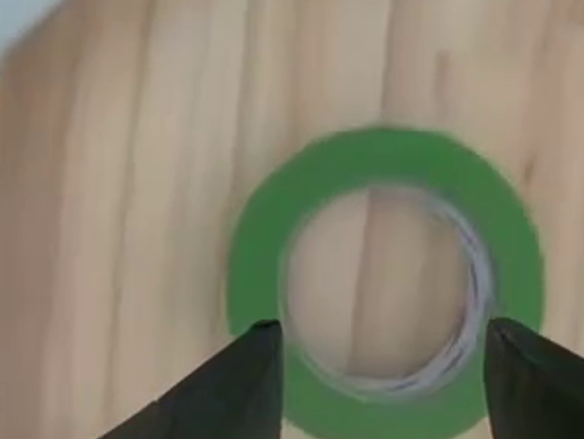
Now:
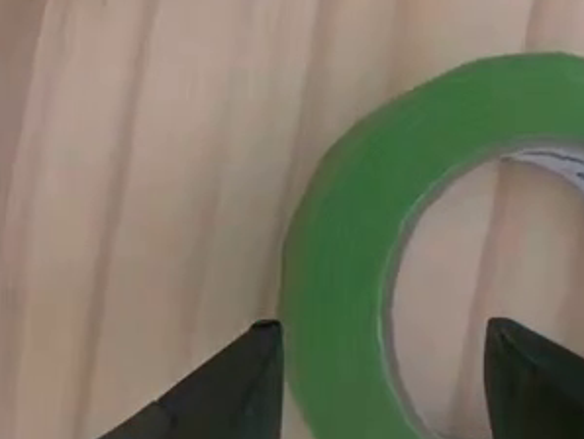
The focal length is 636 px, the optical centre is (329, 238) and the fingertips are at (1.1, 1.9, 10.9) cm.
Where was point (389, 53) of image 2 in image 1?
[287, 133]
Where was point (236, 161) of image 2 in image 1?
[193, 210]
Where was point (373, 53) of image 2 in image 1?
[276, 134]
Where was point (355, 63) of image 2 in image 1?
[265, 142]
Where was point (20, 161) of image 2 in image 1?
[64, 221]
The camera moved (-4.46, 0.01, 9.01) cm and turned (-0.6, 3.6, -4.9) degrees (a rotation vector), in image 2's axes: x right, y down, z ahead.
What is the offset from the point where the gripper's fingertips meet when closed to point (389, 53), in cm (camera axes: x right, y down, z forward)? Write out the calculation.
In image 1: (287, 133)
Lens distortion: small
Without the rotation = (287, 133) rotated by (0.6, -3.6, 4.9) degrees = (256, 121)
Shift in x = 256 - 389 = -133 px
Pixels from centre = 256 - 329 = -73 px
Depth = (focal length * move right - pixels from centre * move ahead) / shift = (636 * (-4.46) - (-73) * 9.01) / (-133) = (-2836.56 - (-657.73)) / (-133) = -2178.83 / (-133) = 16.4 cm
Right of the camera = (x - centre x) * depth / focal length = (389 - 329) * 16.4 / 636 = 1.5 cm
Down from the camera = (y - centre y) * depth / focal length = (53 - 238) * 16.4 / 636 = -4.8 cm
Offset = (right, down, depth) - fingertips = (1.5, -4.8, 16.4) - (1.1, 1.9, 10.9) = (0.4, -6.7, 5.5) cm
Between the fingers? no
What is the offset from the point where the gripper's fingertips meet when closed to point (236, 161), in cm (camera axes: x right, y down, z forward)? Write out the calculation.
In image 1: (193, 210)
Lens distortion: small
Without the rotation = (193, 210) rotated by (0.6, -3.6, 4.9) degrees = (154, 189)
Shift in x = 154 - 236 = -82 px
Pixels from centre = 154 - 329 = -175 px
Depth = (focal length * move right - pixels from centre * move ahead) / shift = (636 * (-4.46) - (-175) * 9.01) / (-82) = (-2836.56 - (-1576.75)) / (-82) = -1259.81 / (-82) = 15.4 cm
Right of the camera = (x - centre x) * depth / focal length = (236 - 329) * 15.4 / 636 = -2.3 cm
Down from the camera = (y - centre y) * depth / focal length = (161 - 238) * 15.4 / 636 = -1.9 cm
Offset = (right, down, depth) - fingertips = (-2.3, -1.9, 15.4) - (1.1, 1.9, 10.9) = (-3.4, -3.8, 4.5) cm
Between the fingers? no
